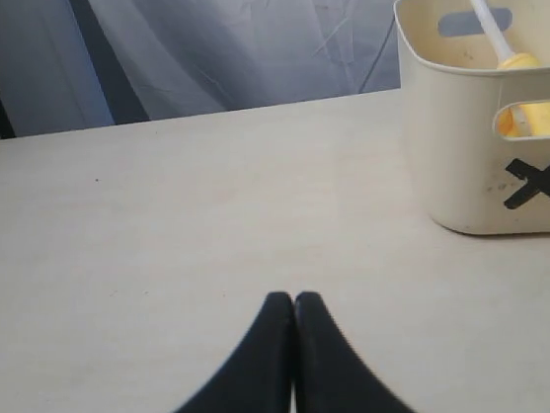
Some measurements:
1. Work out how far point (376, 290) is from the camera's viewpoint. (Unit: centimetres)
Depth: 36.7 cm.
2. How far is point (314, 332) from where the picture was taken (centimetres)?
Maybe 9.5 cm.
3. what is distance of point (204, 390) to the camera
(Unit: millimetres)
Approximately 76 mm.
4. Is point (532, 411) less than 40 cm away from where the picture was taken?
yes
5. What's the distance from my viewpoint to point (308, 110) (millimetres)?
Roughly 661 mm.
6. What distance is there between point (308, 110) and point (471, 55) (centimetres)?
Approximately 22.0 cm.
